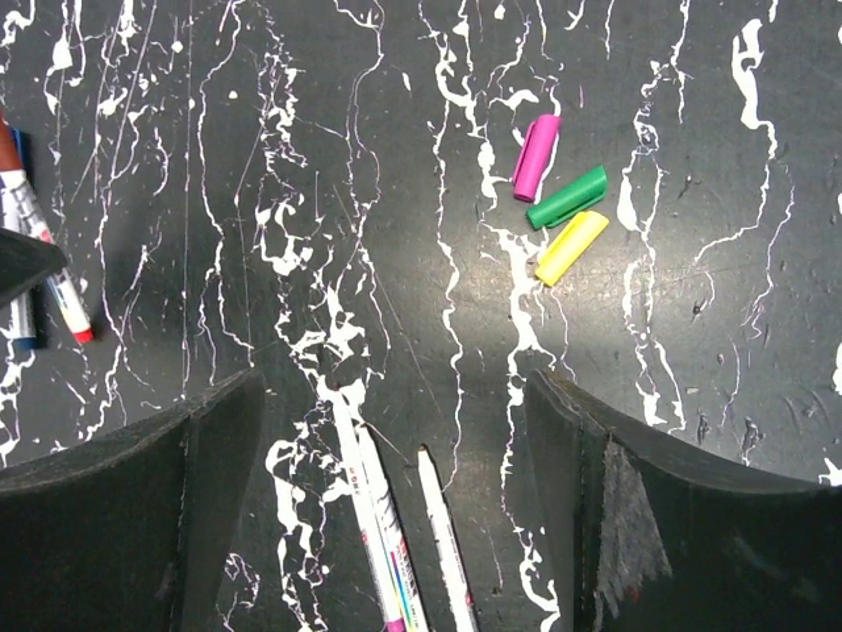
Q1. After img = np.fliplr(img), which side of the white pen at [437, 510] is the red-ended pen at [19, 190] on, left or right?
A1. Right.

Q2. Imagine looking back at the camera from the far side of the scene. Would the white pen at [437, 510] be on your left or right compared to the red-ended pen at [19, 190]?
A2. Left.

